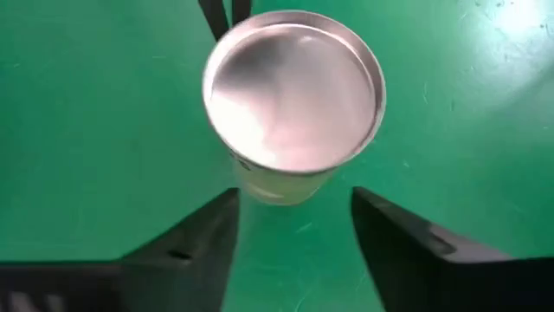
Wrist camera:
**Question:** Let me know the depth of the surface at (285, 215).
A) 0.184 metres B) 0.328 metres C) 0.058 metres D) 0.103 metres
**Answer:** A

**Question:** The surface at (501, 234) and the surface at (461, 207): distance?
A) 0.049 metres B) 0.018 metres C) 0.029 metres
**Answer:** C

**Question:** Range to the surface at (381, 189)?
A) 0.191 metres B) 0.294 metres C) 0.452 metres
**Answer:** A

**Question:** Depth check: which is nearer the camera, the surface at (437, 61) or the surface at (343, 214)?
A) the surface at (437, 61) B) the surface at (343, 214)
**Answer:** B

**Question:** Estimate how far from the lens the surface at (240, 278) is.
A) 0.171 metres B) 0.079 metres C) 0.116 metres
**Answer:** A

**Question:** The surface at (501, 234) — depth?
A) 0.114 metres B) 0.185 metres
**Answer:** B

